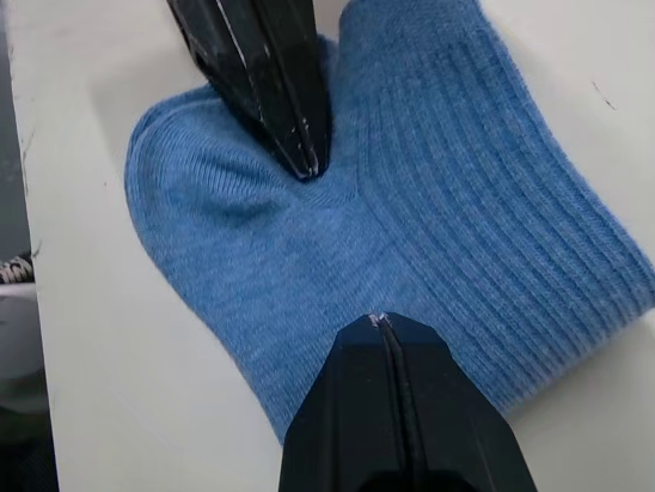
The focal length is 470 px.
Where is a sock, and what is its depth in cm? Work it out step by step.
Location: (450, 217)
Opposite edges: (216, 335), (541, 119)
Size in the image = √((541 - 216)² + (335 - 119)²) = 390 px
True size ≈ 8.5 cm
Depth = focal length × true size / size in the image = 470 × 8.5 / 390 = 10.2 cm
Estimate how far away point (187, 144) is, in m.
0.121
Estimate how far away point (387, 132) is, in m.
0.113
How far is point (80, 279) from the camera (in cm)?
12.1
